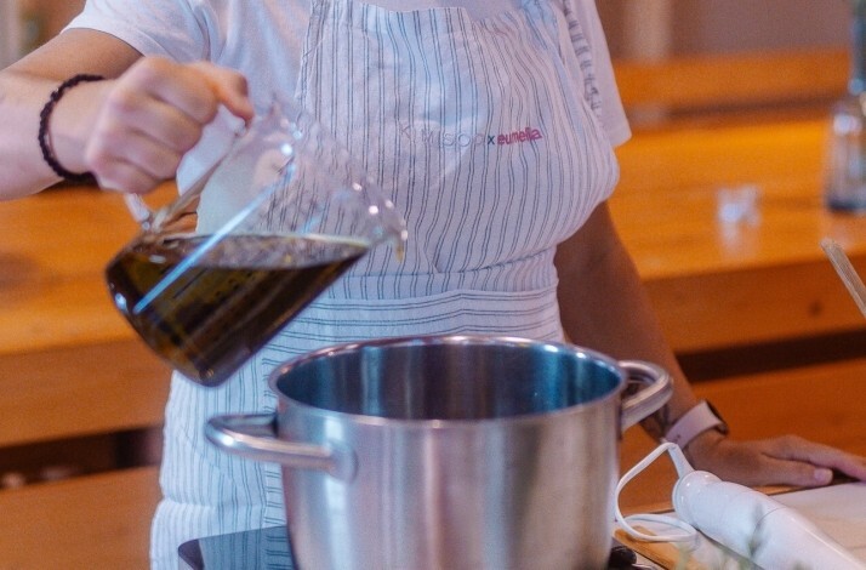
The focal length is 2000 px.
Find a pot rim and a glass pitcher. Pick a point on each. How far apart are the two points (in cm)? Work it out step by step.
Pot rim: at (438, 342), depth ≈ 129.4 cm
Glass pitcher: at (249, 244), depth ≈ 122.2 cm
Difference in the image plane ≈ 13.2 cm
Depth difference = 129.4 - 122.2 = 7.2 cm
Total distance = √(difference in the image plane² + depth difference²) = √(13.2² + 7.2²) = 15.0 cm
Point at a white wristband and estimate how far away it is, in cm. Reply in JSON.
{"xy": [695, 425], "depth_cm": 172.8}
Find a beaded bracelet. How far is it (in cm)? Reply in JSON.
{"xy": [45, 127], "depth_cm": 129.1}
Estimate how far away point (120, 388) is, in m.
2.321
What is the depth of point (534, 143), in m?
1.657
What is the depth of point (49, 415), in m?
2.290
